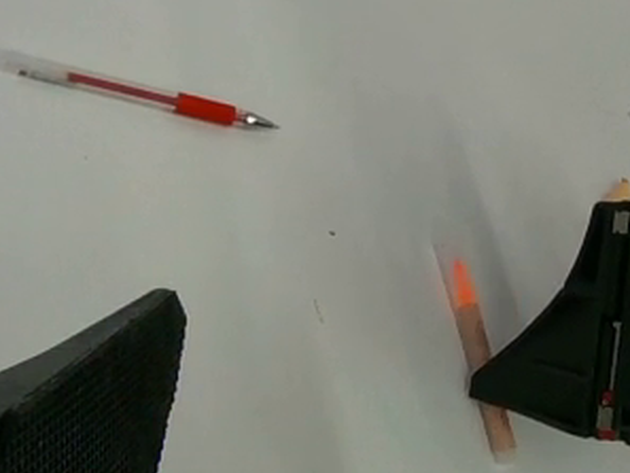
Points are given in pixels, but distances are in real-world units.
A straight line from the point at [463, 81] to the point at [478, 351] would be 19.3 centimeters long.
The camera sees the point at [478, 351] at a depth of 42.8 centimeters.
In terms of distance to the camera, between the point at [119, 251] and the point at [463, 81] the larger belongs to the point at [463, 81].
